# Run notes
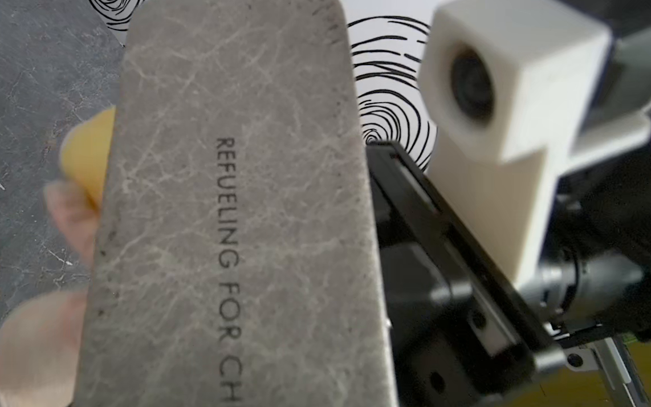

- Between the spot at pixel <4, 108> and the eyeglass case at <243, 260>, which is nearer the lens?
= eyeglass case at <243, 260>
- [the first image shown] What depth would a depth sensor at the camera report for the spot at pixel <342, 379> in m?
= 0.08
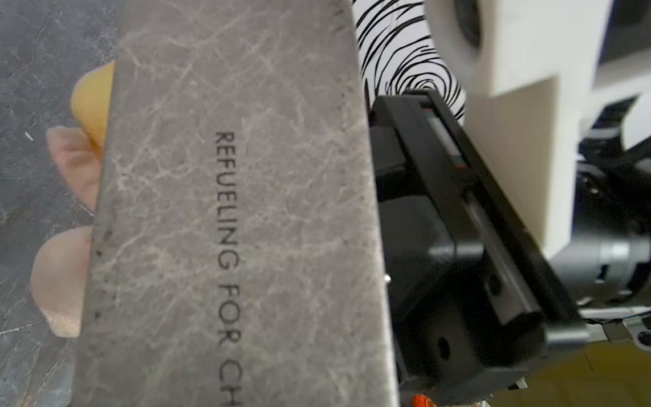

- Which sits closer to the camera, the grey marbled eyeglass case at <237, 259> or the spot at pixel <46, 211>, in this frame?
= grey marbled eyeglass case at <237, 259>
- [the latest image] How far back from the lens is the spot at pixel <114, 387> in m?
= 0.07
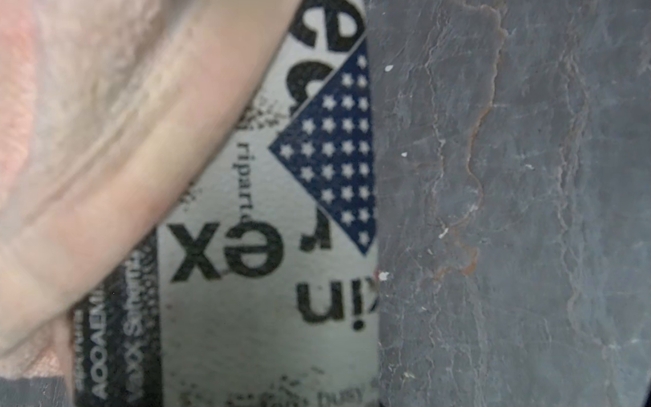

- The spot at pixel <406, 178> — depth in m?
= 0.25
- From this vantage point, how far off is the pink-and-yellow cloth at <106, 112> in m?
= 0.05
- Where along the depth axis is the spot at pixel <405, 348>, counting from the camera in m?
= 0.23
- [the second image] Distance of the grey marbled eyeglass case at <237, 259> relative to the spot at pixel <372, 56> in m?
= 0.56
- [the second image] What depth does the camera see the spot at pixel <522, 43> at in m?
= 0.08
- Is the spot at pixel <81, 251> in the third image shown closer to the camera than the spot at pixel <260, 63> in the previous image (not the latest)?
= yes
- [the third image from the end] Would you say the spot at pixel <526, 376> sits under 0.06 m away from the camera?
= no
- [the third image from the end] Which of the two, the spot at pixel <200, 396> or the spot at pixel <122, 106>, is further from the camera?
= spot at pixel <122, 106>
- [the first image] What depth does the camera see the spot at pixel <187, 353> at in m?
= 0.08
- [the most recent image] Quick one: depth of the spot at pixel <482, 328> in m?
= 0.22
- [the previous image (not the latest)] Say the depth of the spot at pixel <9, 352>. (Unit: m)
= 0.21
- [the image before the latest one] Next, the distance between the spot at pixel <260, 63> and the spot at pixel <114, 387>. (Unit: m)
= 0.08
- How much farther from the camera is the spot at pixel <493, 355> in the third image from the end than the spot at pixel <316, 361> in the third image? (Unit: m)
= 0.07
